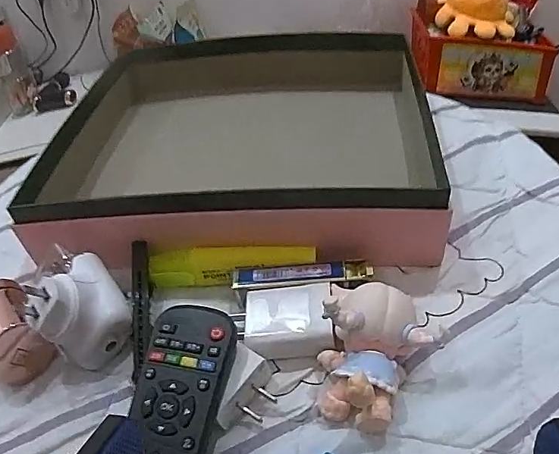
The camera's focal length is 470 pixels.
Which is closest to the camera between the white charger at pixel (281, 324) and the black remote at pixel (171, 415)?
The black remote
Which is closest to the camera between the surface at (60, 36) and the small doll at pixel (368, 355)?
The small doll at pixel (368, 355)
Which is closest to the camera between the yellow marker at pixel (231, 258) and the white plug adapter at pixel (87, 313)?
The white plug adapter
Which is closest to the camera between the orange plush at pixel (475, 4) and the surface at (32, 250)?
The surface at (32, 250)
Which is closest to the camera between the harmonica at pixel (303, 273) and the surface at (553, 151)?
The harmonica at pixel (303, 273)
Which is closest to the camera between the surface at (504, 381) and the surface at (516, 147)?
The surface at (504, 381)
